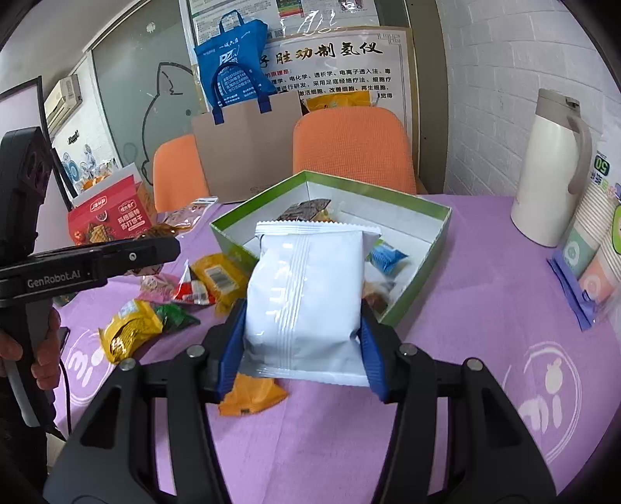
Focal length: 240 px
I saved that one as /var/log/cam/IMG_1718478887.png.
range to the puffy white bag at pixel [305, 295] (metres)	0.106
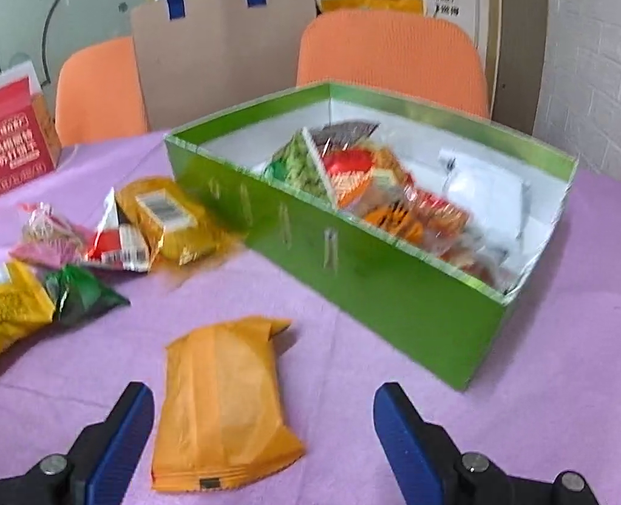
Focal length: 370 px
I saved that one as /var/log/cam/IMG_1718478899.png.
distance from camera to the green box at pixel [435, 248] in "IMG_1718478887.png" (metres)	0.238
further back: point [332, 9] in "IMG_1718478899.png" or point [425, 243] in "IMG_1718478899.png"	point [332, 9] in "IMG_1718478899.png"
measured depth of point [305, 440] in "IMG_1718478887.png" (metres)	0.155
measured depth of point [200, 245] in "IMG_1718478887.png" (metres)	0.423
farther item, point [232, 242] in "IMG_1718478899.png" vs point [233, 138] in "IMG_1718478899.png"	point [233, 138] in "IMG_1718478899.png"
